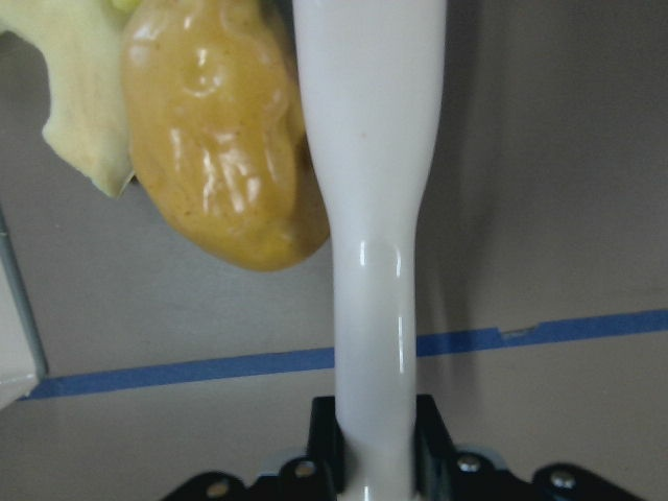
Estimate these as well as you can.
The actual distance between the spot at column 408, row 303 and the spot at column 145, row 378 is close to 14.3cm.
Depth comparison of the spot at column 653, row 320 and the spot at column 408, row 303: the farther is the spot at column 653, row 320.
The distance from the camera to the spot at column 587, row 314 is 19.8cm.
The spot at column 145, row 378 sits 21.7cm from the camera.
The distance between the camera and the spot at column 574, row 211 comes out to 18.6cm.
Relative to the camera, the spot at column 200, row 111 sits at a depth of 13.1cm.
